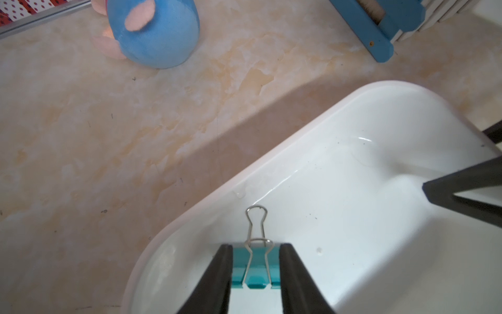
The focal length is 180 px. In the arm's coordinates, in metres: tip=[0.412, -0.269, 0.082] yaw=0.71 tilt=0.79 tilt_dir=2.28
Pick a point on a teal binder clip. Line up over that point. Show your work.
Teal binder clip: pixel (255, 269)
Spot straight below the gripper: (253, 240)
Offset right in the picture ≈ 0.001 m
Offset up in the picture ≈ -0.019 m
Picture right, in the arm's axes = (cos(yaw), sin(yaw)) = (cos(0.71), sin(0.71)) = (0.758, 0.652)
Picture up, in the arm's axes = (-sin(yaw), cos(yaw)) = (-0.652, 0.758)
Move = offset right * picture right + offset up * picture up = 0.001 * (0.758, 0.652) + (-0.019) * (-0.652, 0.758) = (0.013, -0.014) m
Goal = tip + move = (0.412, -0.269) + (0.013, -0.014) = (0.425, -0.283) m
Distance to move = sqrt(0.013^2 + (-0.014)^2) = 0.019 m
Lined up before moving (within 0.02 m)? 0.019 < 0.02, so yes
